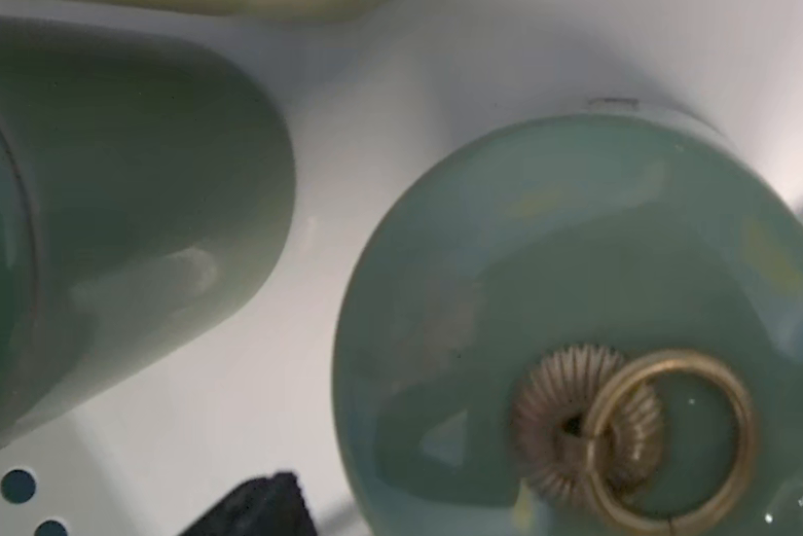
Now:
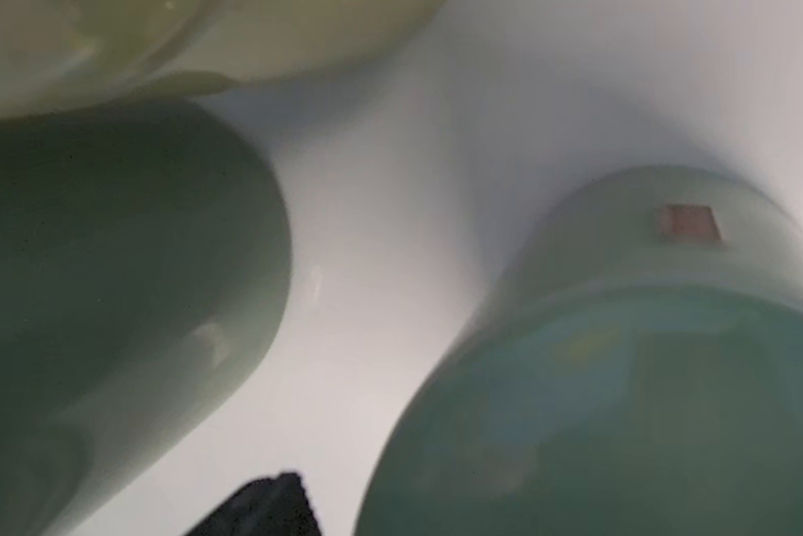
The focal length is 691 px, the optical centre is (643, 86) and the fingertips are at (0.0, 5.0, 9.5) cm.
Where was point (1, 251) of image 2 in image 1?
[57, 144]
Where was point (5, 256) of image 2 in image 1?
[60, 148]
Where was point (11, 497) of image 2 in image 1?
[52, 346]
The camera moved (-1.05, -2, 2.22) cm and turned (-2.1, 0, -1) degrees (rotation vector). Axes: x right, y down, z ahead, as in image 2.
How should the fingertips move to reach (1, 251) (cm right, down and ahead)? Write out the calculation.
Same point in image 1: (57, 144)
Lens distortion: small
With the camera's turn undone = (57, 144) rotated by (2.1, 0, 1) degrees = (58, 108)
Parallax in y = 108 - 251 = -143 px
Pixels from centre = 108 - 86 = 22 px
Depth = (focal length * move down - pixels from centre * move ahead) / parallax = (691 * (-2) - 22 * 2.22) / (-143) = (-1382 - 48.84) / (-143) = -1430.84 / (-143) = 10.0 cm
Right of the camera ≈ -9.3 cm
Down from the camera ≈ 2.2 cm
Offset = (right, down, depth) - fingertips = (-9.3, 2.2, 10.0) - (0.0, 5.0, 9.5) = (-9.3, -2.8, 0.5) cm
Would closing now pinch that exact spot? no
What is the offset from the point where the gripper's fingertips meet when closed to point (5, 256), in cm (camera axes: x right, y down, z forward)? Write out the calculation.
Same point in image 1: (60, 148)
Lens distortion: small
With the camera's turn undone = (60, 148) rotated by (2.1, 0, 1) degrees = (61, 112)
Parallax in y = 112 - 256 = -144 px
Pixels from centre = 112 - 86 = 26 px
Depth = (focal length * move down - pixels from centre * move ahead) / parallax = (691 * (-2) - 26 * 2.22) / (-144) = (-1382 - 57.72) / (-144) = -1439.72 / (-144) = 10.0 cm
Right of the camera ≈ -9.3 cm
Down from the camera ≈ 2.3 cm
Offset = (right, down, depth) - fingertips = (-9.3, 2.3, 10.0) - (0.0, 5.0, 9.5) = (-9.3, -2.7, 0.5) cm
Would closing now pinch that exact spot? no
